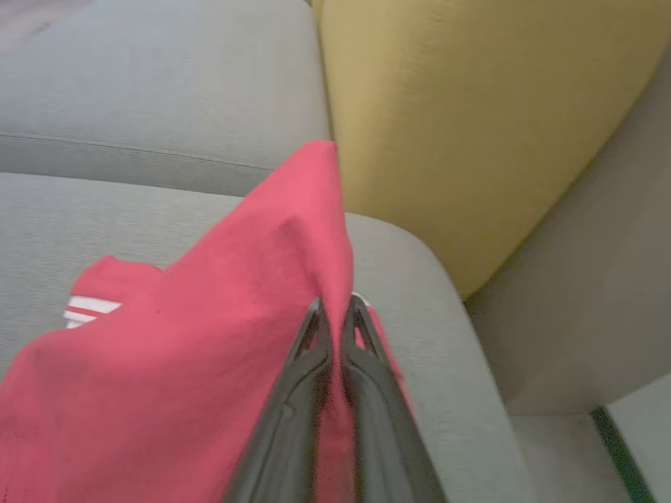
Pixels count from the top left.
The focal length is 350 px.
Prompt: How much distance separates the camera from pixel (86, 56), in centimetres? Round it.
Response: The camera is 55 centimetres from pixel (86, 56).

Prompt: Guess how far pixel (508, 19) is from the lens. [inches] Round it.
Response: 14 inches from the camera.

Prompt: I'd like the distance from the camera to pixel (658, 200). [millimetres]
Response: 380 millimetres or so.

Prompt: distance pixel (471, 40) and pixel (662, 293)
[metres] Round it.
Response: 0.35 metres or so.

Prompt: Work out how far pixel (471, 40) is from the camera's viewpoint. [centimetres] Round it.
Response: 35 centimetres from the camera.

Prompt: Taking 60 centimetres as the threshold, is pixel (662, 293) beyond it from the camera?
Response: Nope

